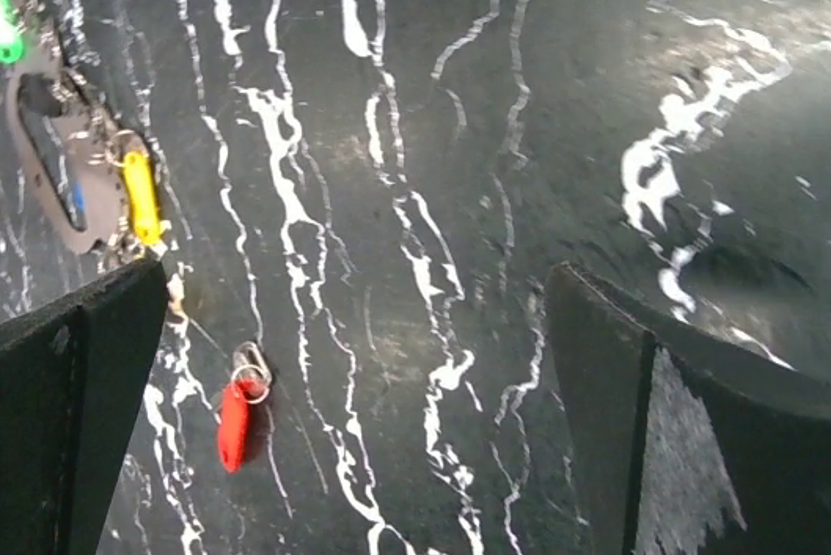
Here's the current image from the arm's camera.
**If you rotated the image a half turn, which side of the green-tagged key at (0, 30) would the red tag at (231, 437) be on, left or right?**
left

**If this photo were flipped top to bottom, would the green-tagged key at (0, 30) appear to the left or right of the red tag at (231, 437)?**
left

